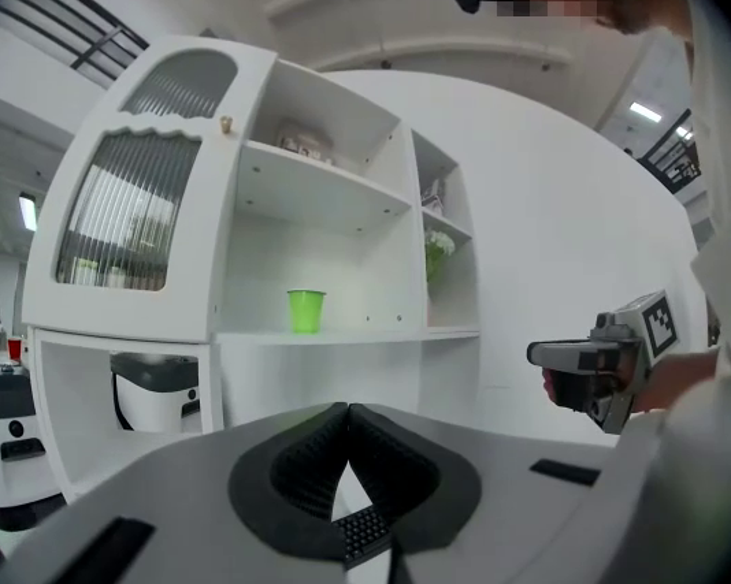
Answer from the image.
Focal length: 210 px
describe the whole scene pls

A white shelving unit with a ribbed-glass door on its left stands in a bright indoor space, with a green cup and white flowers on its shelves. A person at the right edge holds a handheld device with a black-and-white square marker on it. The camera's own gripper, with dark fingers, fills the bottom of the view.

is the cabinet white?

Yes, it's white.

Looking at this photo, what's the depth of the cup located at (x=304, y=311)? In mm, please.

Along the camera's viewing axis, the cup located at (x=304, y=311) is 348 mm out.

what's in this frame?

A wrist or hand-held gripper camera faces a white cabinet with open shelves holding a few items, while someone on the right holds a gripper-like device.

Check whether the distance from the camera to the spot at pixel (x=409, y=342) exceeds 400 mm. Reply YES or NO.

YES

